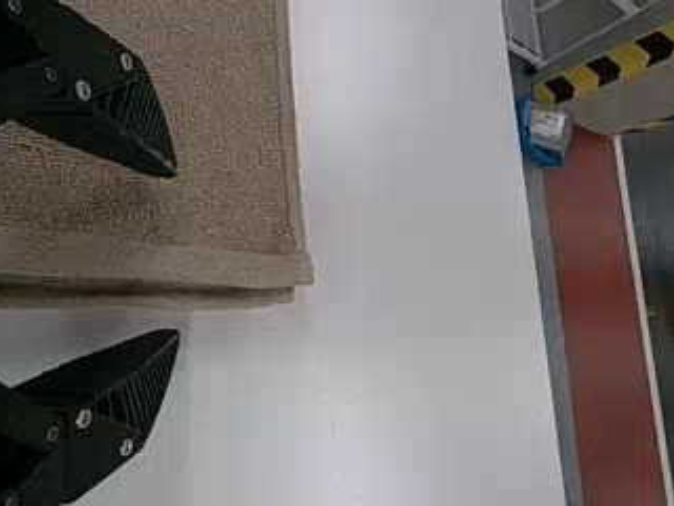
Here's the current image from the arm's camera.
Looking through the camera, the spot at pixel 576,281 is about 2.13 meters away.
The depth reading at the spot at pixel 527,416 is 0.36 meters.
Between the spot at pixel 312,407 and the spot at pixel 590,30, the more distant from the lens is the spot at pixel 590,30.
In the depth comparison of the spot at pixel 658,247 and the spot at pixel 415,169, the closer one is the spot at pixel 415,169.
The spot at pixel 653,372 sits 2.52 meters from the camera.
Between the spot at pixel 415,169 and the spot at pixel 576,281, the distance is 2.10 meters.
